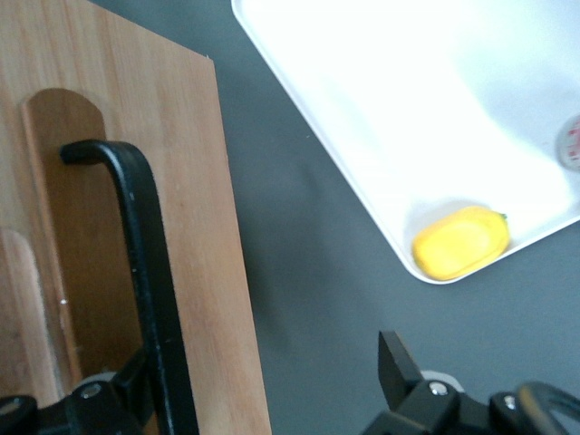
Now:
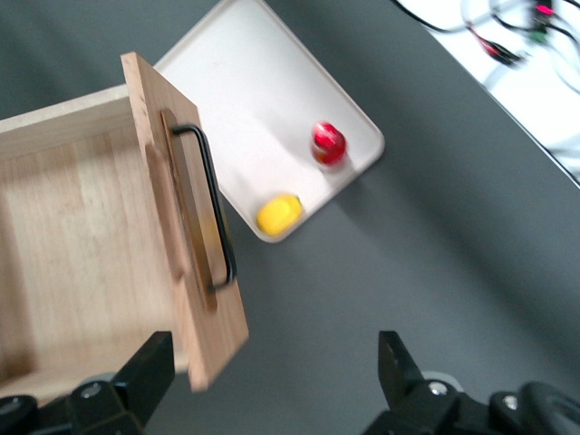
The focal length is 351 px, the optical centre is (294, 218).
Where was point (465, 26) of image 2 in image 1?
out of view
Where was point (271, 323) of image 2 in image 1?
hidden
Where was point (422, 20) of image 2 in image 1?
out of view
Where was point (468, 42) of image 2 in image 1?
out of view
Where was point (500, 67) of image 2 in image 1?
out of view
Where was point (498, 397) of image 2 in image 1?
on the gripper
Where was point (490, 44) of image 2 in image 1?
out of view
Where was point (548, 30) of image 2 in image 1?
out of view
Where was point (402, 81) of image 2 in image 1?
out of view
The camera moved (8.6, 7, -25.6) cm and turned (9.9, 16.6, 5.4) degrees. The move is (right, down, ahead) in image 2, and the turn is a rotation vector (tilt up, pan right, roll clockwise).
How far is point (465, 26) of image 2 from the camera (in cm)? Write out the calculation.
Match in image 1: out of view, so can't triangulate
Estimated depth ≈ 57.2 cm
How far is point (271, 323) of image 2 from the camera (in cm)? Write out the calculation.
Match in image 1: hidden, so can't triangulate
Estimated depth ≈ 61.1 cm
